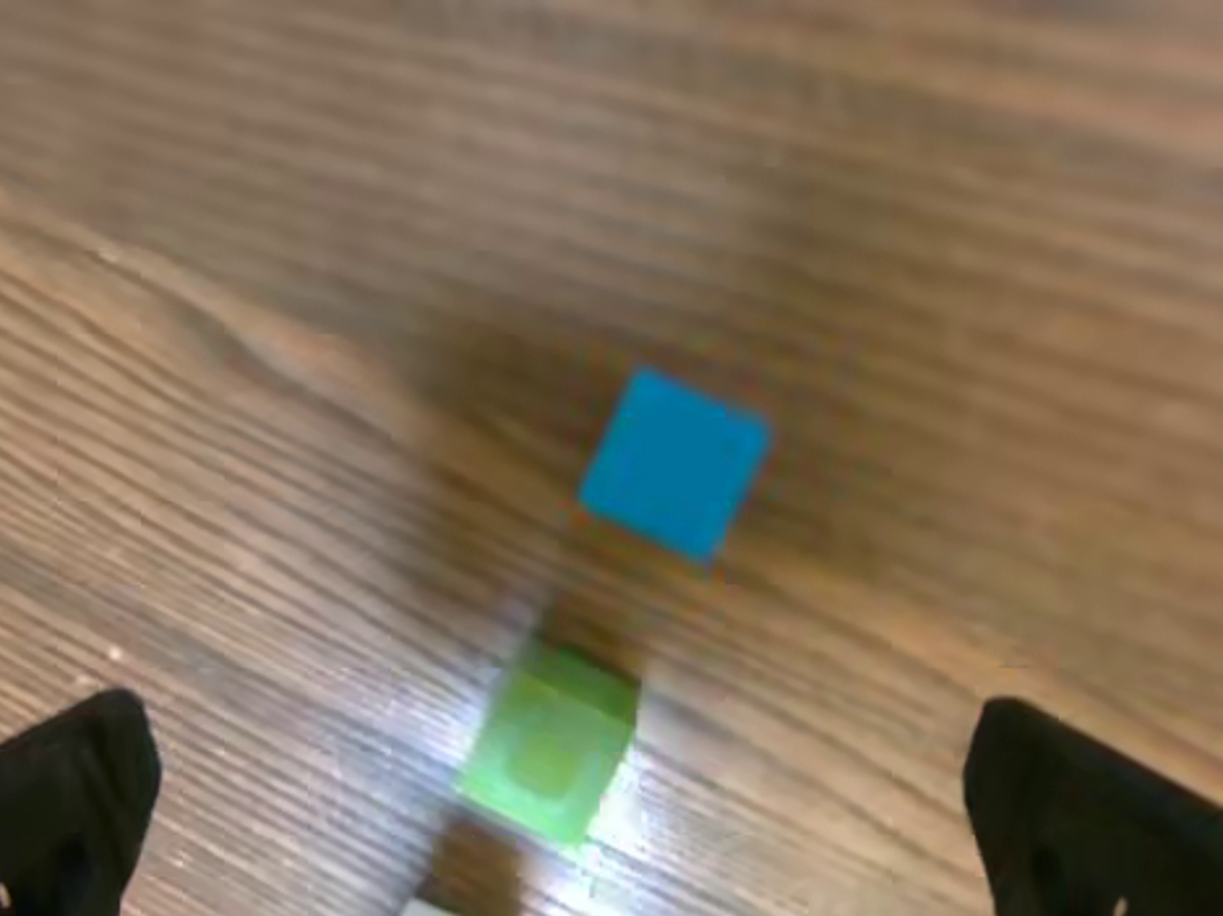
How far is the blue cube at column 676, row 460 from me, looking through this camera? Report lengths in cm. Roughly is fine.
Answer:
15 centimeters
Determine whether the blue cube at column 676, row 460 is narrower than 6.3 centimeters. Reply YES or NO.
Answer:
YES
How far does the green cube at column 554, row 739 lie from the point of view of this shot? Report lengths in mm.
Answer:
152 millimeters
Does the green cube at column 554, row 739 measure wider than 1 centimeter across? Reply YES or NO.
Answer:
YES
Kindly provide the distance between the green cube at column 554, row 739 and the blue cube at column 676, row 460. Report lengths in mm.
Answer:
54 millimeters
